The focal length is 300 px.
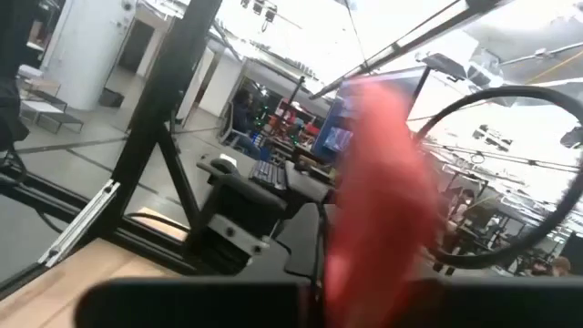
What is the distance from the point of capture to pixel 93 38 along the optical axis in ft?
10.77

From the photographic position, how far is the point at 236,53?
419.4 centimetres

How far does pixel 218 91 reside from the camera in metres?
4.18

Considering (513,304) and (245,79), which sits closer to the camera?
(513,304)

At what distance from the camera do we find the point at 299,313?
37mm

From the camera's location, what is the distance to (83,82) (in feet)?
11.02

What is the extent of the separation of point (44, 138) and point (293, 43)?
301.0cm

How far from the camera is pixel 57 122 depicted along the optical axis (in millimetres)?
2990

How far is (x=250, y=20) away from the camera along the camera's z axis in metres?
4.01

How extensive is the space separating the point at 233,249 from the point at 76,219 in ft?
1.28

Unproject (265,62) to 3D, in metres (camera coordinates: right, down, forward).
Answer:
(-0.370, -1.440, 4.185)

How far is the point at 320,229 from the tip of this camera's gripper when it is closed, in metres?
0.02

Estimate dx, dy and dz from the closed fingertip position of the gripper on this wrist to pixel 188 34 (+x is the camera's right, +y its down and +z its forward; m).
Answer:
(-0.175, -0.225, 0.360)

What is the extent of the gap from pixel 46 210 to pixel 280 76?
3.90 meters

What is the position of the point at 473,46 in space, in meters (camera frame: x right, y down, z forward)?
(1.782, -1.155, 2.893)

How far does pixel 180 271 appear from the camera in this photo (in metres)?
0.53

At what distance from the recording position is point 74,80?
10.876 feet

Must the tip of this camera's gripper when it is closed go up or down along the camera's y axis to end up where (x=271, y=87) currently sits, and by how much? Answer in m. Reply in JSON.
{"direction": "up", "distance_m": 1.092}

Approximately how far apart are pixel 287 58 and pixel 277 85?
39.3cm

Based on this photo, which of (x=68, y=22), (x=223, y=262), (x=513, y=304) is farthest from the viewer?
(x=68, y=22)

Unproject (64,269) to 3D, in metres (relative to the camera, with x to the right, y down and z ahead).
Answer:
(-0.329, 0.151, 0.425)

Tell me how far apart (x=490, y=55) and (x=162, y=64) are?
351.7cm

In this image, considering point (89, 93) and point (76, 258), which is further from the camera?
point (89, 93)

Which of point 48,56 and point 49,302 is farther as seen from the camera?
point 48,56

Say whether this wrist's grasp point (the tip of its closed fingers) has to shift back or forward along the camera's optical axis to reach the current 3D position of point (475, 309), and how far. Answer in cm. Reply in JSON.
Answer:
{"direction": "back", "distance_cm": 7.3}

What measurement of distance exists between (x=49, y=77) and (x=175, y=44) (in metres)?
3.75

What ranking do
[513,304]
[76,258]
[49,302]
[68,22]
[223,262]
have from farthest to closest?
[68,22]
[76,258]
[49,302]
[223,262]
[513,304]
